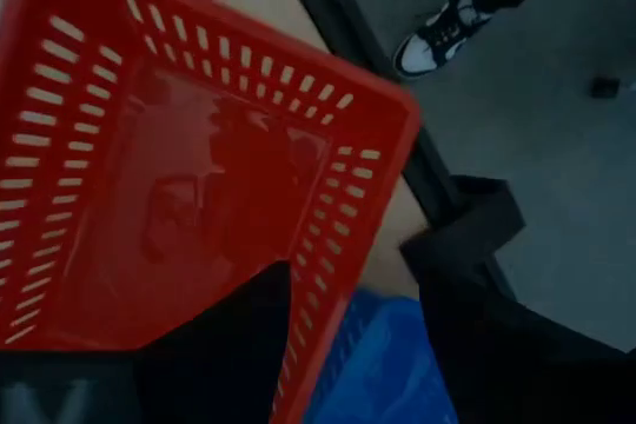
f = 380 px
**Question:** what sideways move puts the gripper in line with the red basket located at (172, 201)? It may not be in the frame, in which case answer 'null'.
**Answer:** 3.0 inches to the left.

